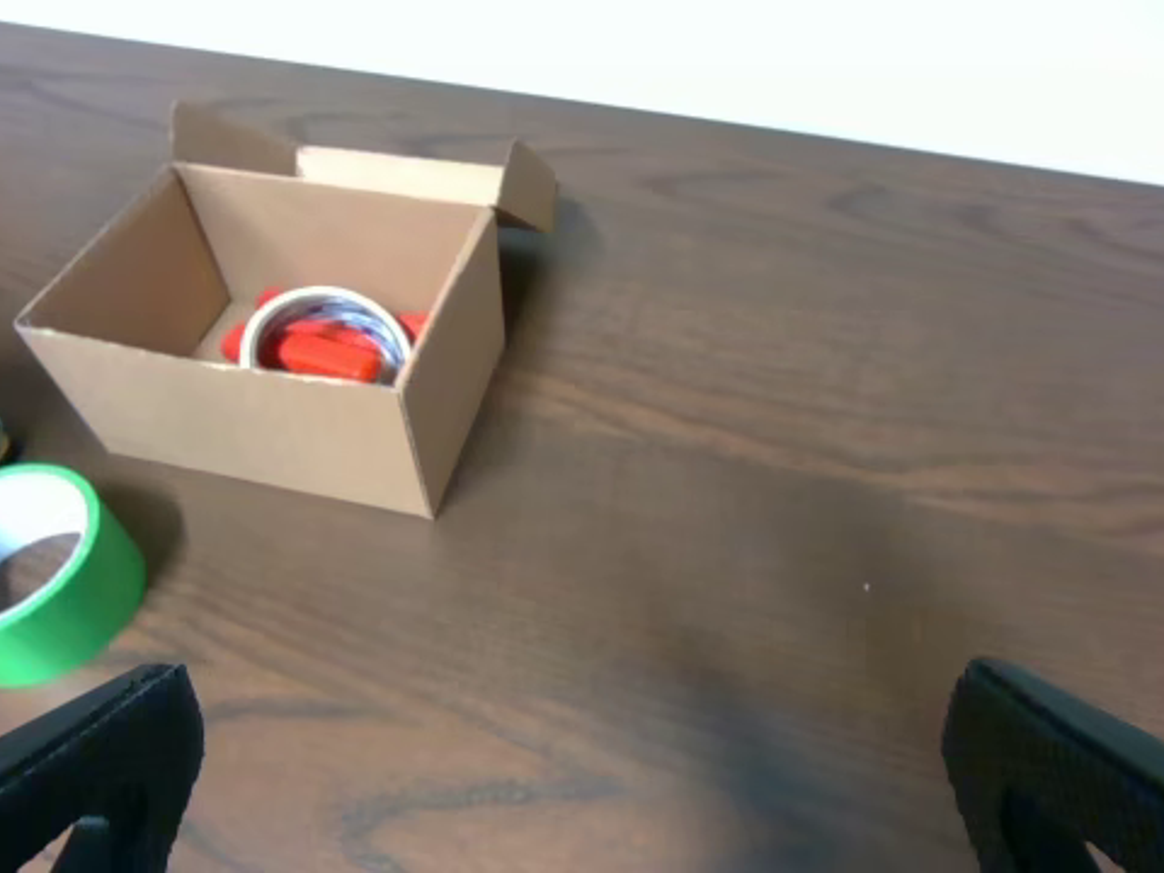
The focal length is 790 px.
Q: Someone wants to drag the box near (265,209) to the green tape roll near (27,500). Do they drag it right or left in the picture? Format: JSON
A: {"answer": "left"}
Q: In the robot's view, is the box near (265,209) wider than 14 cm? Format: JSON
A: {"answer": true}
Q: The green tape roll near (27,500) remains still. In the picture, must the box near (265,209) travel down or up to get to it? Format: JSON
A: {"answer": "down"}
